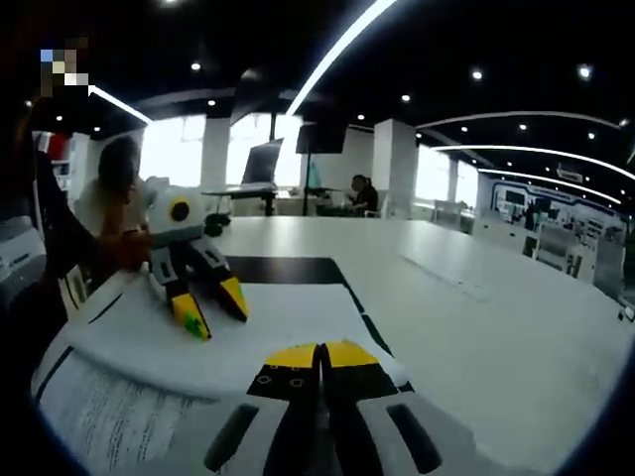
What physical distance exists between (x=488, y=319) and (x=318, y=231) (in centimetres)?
51.2

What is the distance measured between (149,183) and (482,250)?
0.831m

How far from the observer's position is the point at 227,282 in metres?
0.207

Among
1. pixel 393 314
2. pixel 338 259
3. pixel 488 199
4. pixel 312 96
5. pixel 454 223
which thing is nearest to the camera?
pixel 393 314

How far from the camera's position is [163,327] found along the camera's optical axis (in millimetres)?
152

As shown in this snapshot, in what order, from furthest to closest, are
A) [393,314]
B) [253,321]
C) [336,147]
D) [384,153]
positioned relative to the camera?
[384,153] → [336,147] → [393,314] → [253,321]

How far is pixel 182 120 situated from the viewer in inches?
132.88

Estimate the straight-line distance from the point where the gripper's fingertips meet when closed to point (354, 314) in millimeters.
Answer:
100

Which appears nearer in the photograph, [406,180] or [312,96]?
[312,96]

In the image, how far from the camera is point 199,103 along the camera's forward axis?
10.998ft

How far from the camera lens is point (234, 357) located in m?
0.143

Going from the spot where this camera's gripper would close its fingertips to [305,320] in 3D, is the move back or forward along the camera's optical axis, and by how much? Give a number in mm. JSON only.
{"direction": "forward", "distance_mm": 80}

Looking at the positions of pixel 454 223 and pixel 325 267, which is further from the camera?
pixel 454 223

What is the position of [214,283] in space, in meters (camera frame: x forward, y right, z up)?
(0.215, -0.121, -0.043)

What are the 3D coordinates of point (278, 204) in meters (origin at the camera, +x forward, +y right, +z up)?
(2.037, -0.426, 0.403)

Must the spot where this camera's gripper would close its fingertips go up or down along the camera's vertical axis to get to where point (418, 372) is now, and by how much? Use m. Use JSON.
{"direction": "down", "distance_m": 0.050}

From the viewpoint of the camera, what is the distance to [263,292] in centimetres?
26.0

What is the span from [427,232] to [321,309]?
0.680 m

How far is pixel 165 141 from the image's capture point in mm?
3382

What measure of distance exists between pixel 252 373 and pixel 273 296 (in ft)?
0.423

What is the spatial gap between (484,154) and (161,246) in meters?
7.029

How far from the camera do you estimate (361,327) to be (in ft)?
0.654

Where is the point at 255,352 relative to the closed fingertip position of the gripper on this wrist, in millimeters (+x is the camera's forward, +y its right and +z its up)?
(25, -66, -34)

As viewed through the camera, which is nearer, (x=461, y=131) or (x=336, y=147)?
(x=336, y=147)

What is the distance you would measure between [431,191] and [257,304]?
18.854ft

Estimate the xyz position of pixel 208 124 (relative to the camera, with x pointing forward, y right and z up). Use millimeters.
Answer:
(3669, -2531, 2727)

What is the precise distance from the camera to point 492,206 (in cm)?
494.0
